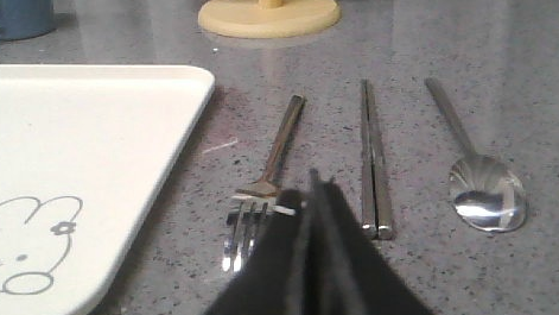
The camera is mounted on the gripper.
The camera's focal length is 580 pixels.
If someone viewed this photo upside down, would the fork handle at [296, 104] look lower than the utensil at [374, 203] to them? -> yes
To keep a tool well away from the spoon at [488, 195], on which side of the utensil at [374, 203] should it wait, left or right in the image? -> left
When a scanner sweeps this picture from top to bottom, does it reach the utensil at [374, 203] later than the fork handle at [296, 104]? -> yes
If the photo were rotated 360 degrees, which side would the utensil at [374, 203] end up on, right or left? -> right
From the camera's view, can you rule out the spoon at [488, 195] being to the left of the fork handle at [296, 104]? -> yes
